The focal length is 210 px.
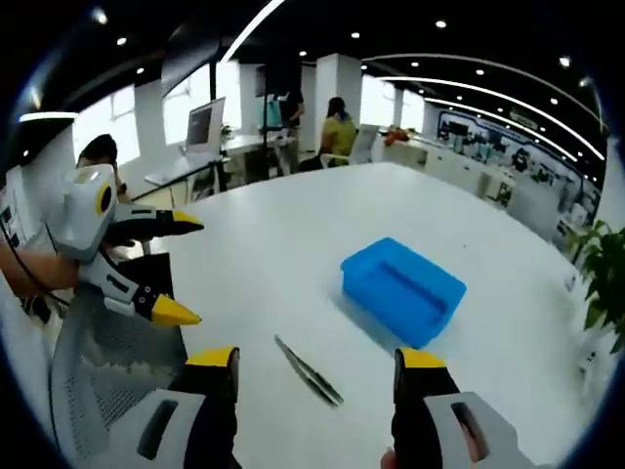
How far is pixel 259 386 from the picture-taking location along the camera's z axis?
0.645 ft

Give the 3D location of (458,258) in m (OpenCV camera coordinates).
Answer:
(0.322, 0.019, 0.382)

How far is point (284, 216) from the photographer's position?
1.689 ft

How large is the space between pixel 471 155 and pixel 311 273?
552.1cm

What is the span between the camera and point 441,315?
0.266 m

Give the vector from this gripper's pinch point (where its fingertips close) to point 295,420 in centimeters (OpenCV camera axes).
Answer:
(-2.4, 12.1, 4.0)

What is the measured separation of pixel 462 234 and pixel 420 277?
294 millimetres

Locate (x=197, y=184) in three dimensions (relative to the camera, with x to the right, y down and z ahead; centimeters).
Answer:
(-118.9, -67.2, 179.3)

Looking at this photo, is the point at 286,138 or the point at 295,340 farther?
the point at 286,138

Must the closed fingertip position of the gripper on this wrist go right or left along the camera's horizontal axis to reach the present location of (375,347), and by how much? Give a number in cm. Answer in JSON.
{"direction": "right", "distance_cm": 7.5}

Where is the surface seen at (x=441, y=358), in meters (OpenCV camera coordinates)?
(0.173, 0.147, 0.215)

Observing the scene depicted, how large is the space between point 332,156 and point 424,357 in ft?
6.338

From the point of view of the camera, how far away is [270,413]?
0.559 feet

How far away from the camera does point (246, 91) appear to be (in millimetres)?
3213

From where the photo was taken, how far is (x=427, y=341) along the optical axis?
0.214 metres

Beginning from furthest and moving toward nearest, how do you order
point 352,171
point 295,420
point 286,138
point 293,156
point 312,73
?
1. point 312,73
2. point 293,156
3. point 286,138
4. point 352,171
5. point 295,420

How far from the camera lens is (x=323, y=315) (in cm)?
28.4

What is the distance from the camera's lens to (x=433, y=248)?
41.0cm

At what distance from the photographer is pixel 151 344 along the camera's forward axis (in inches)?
8.46

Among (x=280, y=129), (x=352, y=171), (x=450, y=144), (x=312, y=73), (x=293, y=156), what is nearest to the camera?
(x=352, y=171)

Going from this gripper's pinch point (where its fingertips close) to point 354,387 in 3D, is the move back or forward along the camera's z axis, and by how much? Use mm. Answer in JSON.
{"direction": "forward", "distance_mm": 72}

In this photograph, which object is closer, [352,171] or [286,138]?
[352,171]

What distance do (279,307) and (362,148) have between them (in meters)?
1.923

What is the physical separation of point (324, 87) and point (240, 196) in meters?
4.150

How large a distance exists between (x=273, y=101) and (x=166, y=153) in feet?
10.421

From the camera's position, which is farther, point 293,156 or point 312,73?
point 312,73

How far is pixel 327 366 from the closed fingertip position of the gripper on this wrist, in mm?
124
